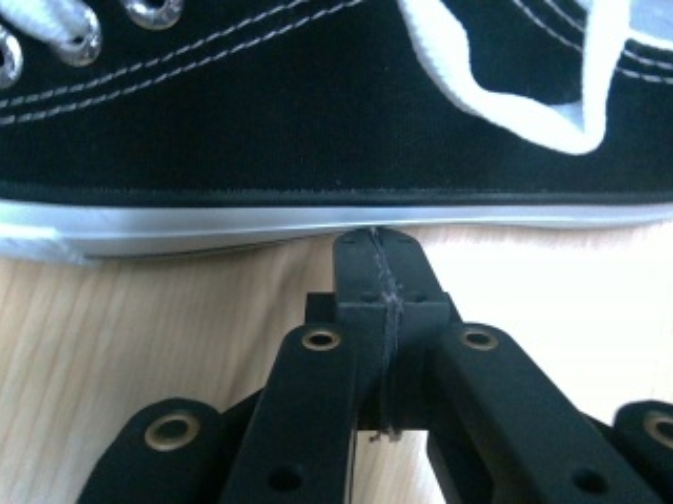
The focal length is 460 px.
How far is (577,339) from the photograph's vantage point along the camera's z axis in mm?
118

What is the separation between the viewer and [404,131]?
9.3cm

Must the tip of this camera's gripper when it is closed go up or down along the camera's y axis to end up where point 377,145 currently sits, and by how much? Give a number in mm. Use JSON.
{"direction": "up", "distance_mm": 29}

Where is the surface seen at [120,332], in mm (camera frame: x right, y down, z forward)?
(-54, 20, 114)

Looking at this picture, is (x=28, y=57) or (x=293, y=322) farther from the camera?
(x=293, y=322)

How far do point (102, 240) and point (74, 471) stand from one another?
6.3 centimetres

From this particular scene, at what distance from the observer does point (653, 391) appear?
11.8cm

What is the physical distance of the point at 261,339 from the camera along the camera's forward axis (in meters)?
0.115

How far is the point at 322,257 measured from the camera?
108mm

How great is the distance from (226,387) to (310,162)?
0.199 ft

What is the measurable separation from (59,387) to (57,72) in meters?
0.075

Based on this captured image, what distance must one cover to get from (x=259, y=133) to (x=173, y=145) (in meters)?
0.016

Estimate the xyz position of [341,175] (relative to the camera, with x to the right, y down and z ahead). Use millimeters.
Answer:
(1, -15, 92)

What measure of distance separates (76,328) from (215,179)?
0.060m

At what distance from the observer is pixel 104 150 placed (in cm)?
8.4

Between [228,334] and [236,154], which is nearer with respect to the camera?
[236,154]

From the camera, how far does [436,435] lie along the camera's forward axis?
7.9cm

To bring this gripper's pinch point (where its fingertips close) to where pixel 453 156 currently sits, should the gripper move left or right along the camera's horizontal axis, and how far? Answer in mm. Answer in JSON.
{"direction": "right", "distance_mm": 19}

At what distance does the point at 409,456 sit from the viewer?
113 millimetres

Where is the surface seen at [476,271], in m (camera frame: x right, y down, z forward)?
(0.036, 0.005, 0.120)

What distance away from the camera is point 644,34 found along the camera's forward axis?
0.112 metres

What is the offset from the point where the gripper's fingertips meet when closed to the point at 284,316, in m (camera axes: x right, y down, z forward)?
(-0.021, 0.009, 0.002)

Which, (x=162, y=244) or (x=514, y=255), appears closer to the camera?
(x=162, y=244)

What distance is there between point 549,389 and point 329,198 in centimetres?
5.2

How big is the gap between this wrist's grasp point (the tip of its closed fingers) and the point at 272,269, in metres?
0.025
